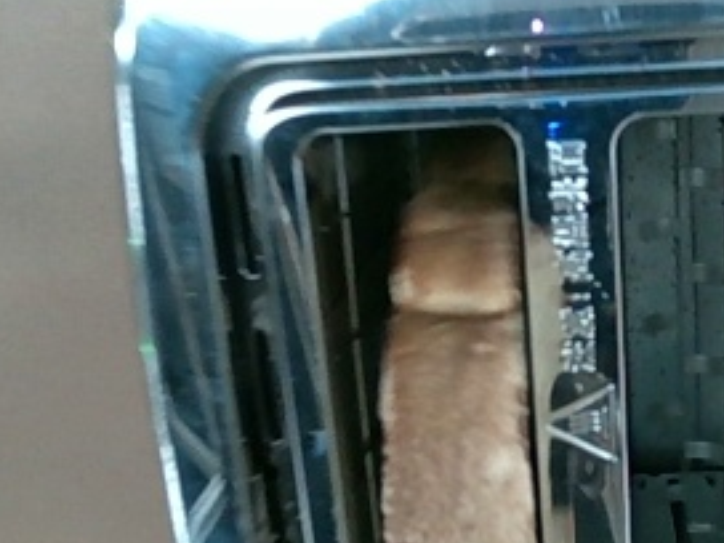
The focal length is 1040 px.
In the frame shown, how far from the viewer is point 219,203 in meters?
0.18

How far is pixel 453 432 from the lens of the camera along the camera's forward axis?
0.14m

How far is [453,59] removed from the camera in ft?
0.53

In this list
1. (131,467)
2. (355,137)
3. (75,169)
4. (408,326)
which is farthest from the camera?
(131,467)

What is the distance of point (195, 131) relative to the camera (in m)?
0.17

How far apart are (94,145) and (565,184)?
24.5 cm

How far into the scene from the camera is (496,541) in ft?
0.45

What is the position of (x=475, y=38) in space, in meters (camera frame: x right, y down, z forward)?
(0.018, -0.036, 0.160)

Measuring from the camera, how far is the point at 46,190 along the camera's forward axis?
1.258ft

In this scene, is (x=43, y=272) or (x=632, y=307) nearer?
(x=632, y=307)

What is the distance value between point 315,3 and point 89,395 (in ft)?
0.88

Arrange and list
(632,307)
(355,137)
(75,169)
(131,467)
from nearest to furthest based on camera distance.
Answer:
(355,137) → (632,307) → (75,169) → (131,467)

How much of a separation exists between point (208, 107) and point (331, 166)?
0.02 metres

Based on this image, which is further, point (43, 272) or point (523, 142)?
point (43, 272)

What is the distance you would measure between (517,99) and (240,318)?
6.1cm

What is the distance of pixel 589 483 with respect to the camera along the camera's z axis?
18.0cm

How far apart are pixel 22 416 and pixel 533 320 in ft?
0.95

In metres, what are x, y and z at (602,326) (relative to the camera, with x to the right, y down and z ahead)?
(0.041, 0.009, 0.172)

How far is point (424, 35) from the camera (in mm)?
162

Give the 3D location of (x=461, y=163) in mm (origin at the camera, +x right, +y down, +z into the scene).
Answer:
(17, -18, 172)

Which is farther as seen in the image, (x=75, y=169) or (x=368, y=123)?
(x=75, y=169)

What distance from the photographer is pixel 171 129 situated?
17.6 centimetres
